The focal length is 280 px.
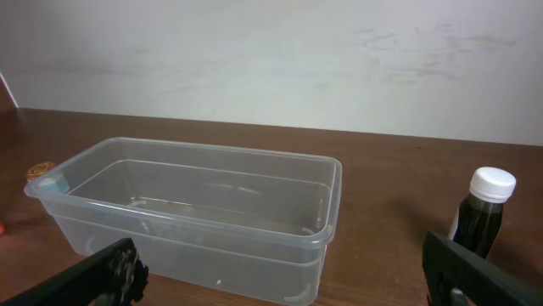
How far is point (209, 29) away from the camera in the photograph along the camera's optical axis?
1.983 feet

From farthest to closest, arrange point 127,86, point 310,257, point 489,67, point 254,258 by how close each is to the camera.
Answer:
point 127,86, point 489,67, point 254,258, point 310,257

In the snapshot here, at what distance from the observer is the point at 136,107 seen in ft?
2.483

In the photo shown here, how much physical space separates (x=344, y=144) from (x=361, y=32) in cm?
21.8

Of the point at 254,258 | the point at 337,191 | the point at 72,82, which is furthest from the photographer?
the point at 72,82

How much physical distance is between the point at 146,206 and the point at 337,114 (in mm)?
421

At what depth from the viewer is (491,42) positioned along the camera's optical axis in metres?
0.477

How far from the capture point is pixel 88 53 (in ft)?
2.371

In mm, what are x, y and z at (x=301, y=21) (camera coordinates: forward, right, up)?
(546, 65, 259)

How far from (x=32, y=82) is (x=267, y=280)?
3.208 ft

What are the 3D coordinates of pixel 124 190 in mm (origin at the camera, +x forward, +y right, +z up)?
(401, -212, -57)

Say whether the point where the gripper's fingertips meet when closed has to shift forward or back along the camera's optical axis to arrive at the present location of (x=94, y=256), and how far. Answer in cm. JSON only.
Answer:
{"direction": "back", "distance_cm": 1.7}

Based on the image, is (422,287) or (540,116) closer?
(422,287)

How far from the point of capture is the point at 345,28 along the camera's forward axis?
530mm

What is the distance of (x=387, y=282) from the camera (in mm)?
280

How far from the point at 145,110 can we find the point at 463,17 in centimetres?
74.1

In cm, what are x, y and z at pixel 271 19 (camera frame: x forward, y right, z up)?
(56.0, 0.6, 26.9)

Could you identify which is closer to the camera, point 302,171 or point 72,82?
point 302,171

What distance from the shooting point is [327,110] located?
0.611 m

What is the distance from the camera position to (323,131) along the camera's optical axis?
24.33 inches

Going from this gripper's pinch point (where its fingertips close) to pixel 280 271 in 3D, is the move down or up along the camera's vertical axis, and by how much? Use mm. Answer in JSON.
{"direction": "down", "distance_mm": 69}

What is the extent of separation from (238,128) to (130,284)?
0.573 meters

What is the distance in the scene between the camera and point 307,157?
0.316 m

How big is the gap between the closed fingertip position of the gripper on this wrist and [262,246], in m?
0.138

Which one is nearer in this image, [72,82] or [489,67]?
[489,67]

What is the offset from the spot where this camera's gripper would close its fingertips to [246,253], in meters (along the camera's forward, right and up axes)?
(0.143, -0.019, -0.053)

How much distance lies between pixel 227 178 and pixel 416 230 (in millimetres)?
246
